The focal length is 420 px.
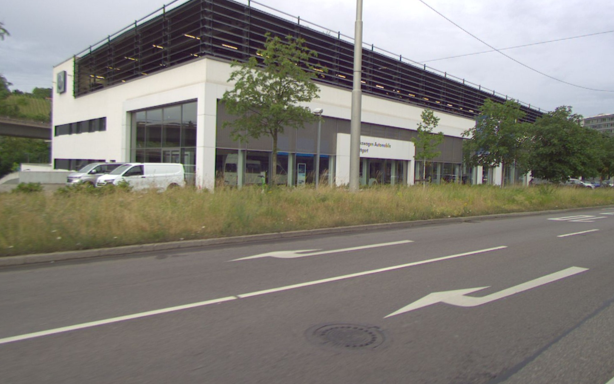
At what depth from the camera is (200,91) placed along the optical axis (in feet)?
85.7

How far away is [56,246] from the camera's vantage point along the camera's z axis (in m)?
7.48

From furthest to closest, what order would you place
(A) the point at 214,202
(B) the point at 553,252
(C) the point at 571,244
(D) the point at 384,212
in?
(D) the point at 384,212 → (A) the point at 214,202 → (C) the point at 571,244 → (B) the point at 553,252

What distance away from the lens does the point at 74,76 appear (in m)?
45.2

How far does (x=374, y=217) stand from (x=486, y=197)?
9.10 metres

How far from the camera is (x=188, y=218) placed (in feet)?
33.4

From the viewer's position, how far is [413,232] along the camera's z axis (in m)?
11.5

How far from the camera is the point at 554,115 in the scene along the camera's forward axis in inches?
1404

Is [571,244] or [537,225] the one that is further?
[537,225]

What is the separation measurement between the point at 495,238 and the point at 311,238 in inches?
185

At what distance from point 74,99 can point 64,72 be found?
463 centimetres

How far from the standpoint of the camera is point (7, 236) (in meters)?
7.59

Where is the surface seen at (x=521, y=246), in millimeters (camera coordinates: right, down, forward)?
(4788, 1164, 9532)

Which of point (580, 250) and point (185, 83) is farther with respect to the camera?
point (185, 83)

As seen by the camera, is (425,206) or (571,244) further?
(425,206)

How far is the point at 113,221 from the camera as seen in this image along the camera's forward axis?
8.97 m

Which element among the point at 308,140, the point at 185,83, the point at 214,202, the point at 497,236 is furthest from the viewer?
the point at 308,140

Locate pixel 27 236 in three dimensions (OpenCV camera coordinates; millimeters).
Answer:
(-5060, 777, 7648)

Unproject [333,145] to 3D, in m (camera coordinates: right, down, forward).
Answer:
(2.16, -3.71, 35.05)

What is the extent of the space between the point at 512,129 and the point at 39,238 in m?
28.5

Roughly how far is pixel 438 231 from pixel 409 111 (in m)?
33.0

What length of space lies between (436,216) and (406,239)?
15.3 ft

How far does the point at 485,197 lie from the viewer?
60.3 ft
